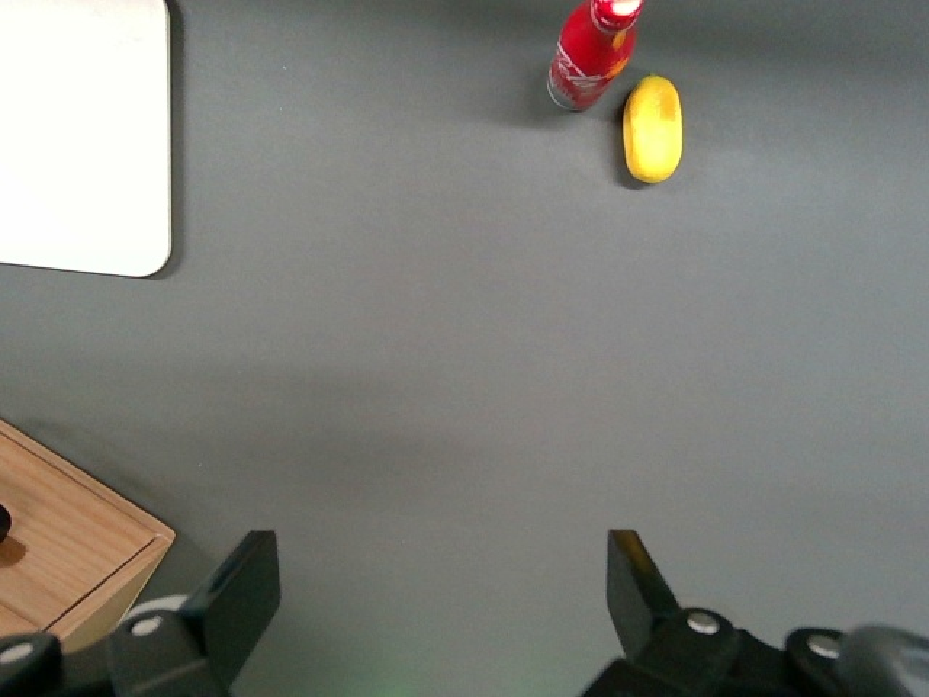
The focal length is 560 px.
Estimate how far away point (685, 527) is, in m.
0.575
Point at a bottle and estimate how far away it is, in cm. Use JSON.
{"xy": [598, 35], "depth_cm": 36.0}
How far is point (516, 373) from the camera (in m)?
0.548
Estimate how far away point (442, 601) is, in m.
0.598
